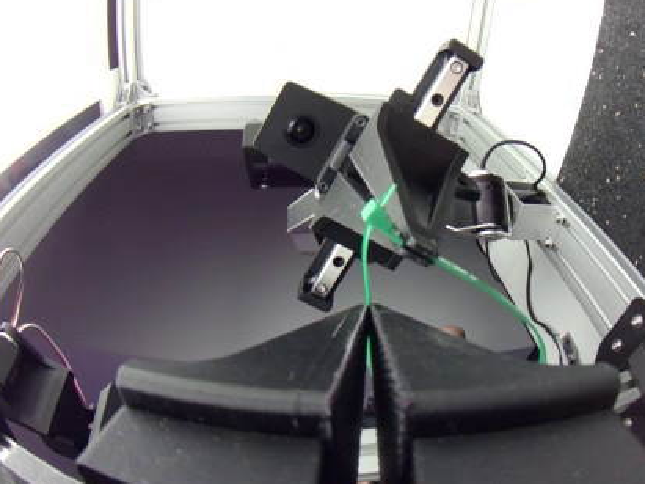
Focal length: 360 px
Comparing point (76, 280) and point (69, 194), the more distant object is point (76, 280).
The camera sees point (200, 418) at a depth of 40mm.
Behind point (534, 62), at a greater camera distance, sits point (294, 44), by 207mm.
Measured in 3D, the distance from point (76, 280) to point (69, 194) is 1369mm.
Relative to the camera, point (104, 157) sits at a depth of 603mm.
A string stretched from point (104, 157) to point (534, 62) would measure 804mm.
The camera sees point (349, 146) at a depth of 179mm.
A straight line from point (294, 44) to point (200, 418) would be 750mm long.
